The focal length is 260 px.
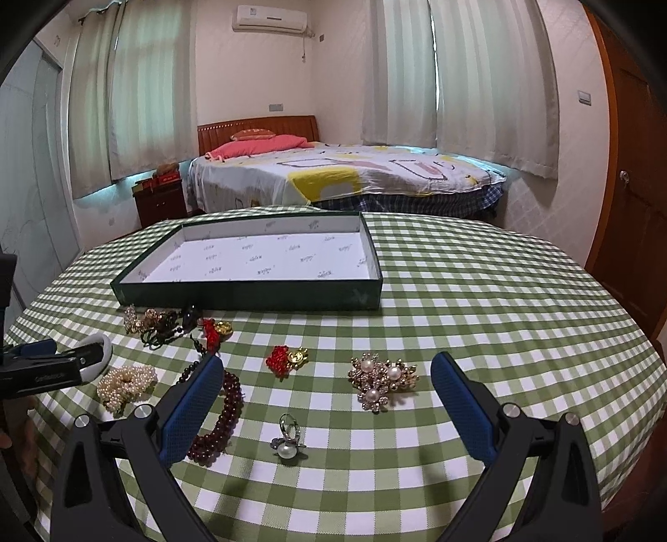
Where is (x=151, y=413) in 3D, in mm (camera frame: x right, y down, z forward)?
(-55, 40, 60)

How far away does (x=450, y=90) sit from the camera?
1187mm

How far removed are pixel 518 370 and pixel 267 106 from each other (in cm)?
301.3

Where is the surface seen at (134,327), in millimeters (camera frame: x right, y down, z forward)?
(-208, 45, 221)

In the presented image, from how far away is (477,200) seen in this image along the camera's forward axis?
3.709 feet

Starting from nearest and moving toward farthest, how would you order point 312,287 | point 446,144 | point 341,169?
point 312,287 → point 341,169 → point 446,144

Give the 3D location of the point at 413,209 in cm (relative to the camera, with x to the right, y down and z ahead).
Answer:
(32.5, -28.1, 87.0)

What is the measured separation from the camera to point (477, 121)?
113.6 cm

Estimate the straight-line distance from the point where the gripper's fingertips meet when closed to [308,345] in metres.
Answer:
0.085

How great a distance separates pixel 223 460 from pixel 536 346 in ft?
0.926

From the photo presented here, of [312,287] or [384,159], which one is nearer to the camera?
[312,287]

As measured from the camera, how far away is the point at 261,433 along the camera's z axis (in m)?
0.142

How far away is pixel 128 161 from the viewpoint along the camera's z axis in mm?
1591

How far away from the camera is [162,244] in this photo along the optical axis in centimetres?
36.2

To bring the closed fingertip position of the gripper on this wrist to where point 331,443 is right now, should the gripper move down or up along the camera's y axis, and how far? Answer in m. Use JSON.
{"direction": "down", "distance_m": 0.061}

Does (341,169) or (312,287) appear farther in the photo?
(341,169)

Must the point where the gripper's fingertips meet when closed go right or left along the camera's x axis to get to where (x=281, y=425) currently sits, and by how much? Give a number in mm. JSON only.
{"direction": "left", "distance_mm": 26}

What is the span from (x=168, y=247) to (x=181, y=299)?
0.617 ft

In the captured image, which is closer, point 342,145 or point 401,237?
point 401,237

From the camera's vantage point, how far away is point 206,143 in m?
2.017

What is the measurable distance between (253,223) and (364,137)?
2093 mm

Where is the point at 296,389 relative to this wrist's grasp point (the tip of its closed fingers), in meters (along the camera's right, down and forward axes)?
(-0.022, 0.038, 0.044)

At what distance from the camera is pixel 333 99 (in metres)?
2.201

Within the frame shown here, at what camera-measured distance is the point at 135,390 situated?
0.494 ft

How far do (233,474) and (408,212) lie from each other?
90.9 centimetres

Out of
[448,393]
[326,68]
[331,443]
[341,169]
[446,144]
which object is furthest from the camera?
[326,68]

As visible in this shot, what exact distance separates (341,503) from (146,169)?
2.644 meters
